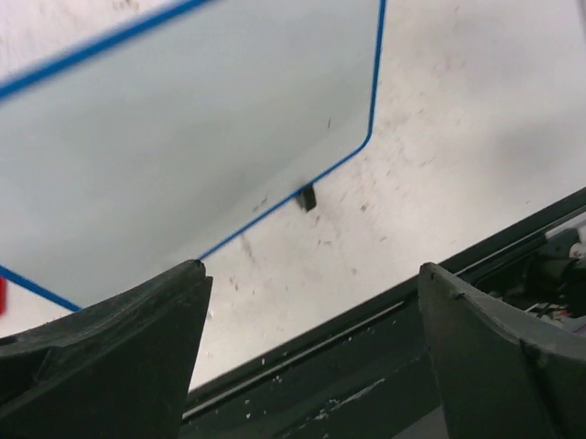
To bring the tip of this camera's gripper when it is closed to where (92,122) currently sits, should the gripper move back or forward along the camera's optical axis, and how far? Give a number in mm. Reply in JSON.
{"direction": "forward", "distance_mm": 67}

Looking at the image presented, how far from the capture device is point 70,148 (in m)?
0.220

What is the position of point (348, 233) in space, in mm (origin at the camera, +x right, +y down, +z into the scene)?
(61, 15, 428)

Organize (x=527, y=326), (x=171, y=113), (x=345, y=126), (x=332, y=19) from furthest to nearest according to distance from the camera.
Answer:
(x=345, y=126), (x=332, y=19), (x=171, y=113), (x=527, y=326)

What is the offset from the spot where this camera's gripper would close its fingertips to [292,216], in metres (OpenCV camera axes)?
(-0.007, -0.022, 0.260)

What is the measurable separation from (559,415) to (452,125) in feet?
1.526

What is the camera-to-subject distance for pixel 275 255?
0.404m

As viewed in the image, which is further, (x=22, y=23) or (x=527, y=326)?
(x=22, y=23)

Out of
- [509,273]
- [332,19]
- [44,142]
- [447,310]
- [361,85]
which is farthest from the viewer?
[509,273]

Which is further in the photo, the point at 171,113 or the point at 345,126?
the point at 345,126

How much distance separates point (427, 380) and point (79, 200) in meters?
0.411

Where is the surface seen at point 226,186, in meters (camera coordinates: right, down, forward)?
(-0.051, -0.026, 0.316)

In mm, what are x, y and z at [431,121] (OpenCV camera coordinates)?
(165, -117, 460)

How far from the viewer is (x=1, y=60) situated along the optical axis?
336mm

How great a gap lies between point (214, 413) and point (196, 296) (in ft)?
0.990

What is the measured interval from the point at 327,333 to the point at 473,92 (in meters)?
0.343

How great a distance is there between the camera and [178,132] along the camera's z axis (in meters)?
0.254

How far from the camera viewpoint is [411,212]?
45.2 centimetres

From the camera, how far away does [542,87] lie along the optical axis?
1.689ft

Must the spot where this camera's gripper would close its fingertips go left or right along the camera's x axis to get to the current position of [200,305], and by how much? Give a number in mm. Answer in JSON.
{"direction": "left", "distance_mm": 39}

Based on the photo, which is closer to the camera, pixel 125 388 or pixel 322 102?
pixel 125 388

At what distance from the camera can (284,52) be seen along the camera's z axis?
10.18 inches

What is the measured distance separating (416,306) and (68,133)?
384 millimetres

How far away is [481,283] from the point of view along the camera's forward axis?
0.475 metres

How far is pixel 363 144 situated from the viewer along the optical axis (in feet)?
1.315

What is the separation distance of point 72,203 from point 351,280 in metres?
0.279

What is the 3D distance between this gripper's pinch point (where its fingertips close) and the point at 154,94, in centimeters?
14.4
